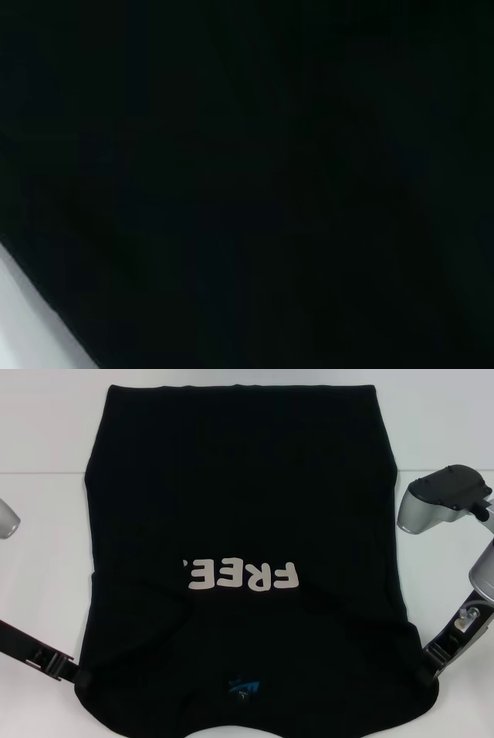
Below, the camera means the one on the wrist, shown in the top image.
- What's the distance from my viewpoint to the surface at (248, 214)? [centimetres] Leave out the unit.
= 21.4
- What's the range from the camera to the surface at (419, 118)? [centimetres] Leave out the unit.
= 23.4
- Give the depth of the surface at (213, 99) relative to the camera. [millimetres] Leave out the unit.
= 218
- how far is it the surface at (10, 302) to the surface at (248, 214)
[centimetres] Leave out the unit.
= 4.7
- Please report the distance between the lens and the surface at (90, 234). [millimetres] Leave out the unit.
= 203
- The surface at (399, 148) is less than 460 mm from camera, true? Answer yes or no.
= yes
